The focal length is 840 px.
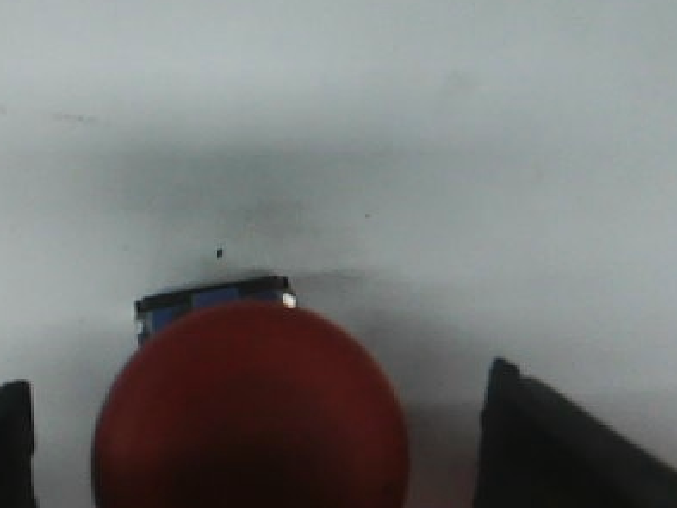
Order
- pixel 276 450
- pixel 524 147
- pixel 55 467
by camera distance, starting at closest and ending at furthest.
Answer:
1. pixel 276 450
2. pixel 55 467
3. pixel 524 147

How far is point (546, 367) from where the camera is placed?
19.7 centimetres

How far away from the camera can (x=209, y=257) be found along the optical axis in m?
0.182

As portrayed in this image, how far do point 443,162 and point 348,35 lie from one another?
36 mm

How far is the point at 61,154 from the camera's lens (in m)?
0.175

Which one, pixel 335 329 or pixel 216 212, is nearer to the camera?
pixel 335 329

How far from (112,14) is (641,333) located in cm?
13.8

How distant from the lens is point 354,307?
7.45 inches

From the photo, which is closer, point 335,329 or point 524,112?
point 335,329

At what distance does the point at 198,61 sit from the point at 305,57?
0.078 feet

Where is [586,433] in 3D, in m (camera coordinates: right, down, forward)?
(0.027, 0.020, 0.098)

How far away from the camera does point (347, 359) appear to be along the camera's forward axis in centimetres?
11.2

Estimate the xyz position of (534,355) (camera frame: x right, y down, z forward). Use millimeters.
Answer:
(44, 23, 197)

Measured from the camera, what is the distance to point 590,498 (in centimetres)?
9.1

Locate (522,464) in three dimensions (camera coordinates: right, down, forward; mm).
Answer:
(22, 25, 106)

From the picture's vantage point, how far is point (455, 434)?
19.2 cm

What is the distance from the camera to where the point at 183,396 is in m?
0.105

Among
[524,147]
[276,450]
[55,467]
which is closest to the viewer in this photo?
[276,450]

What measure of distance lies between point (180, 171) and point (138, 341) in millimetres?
38

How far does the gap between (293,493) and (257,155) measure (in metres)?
0.094

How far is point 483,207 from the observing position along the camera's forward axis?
0.195m

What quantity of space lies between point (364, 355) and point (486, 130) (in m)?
0.095

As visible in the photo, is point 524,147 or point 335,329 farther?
point 524,147
